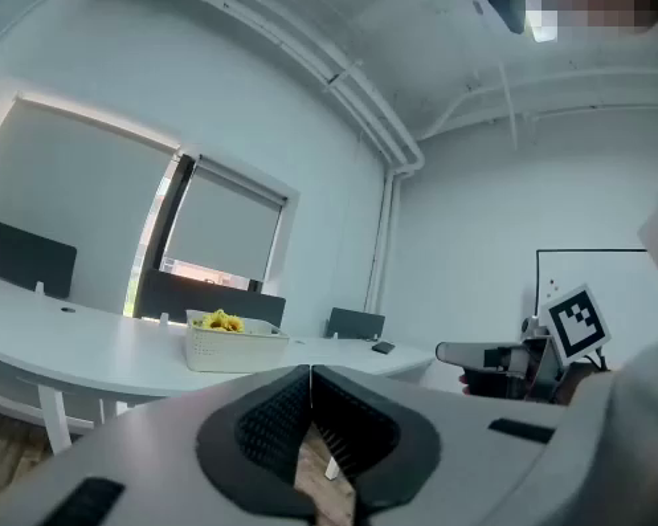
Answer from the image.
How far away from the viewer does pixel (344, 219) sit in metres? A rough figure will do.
1.8 meters, roughly.
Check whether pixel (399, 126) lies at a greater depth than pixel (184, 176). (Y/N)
Y
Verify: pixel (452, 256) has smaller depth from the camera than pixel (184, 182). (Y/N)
N
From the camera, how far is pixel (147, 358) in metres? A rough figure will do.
Roughly 0.4 meters.
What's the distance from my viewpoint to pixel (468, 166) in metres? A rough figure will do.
Somewhere near 1.9 meters.
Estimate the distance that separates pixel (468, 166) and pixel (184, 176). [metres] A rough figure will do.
roughly 2.7 meters
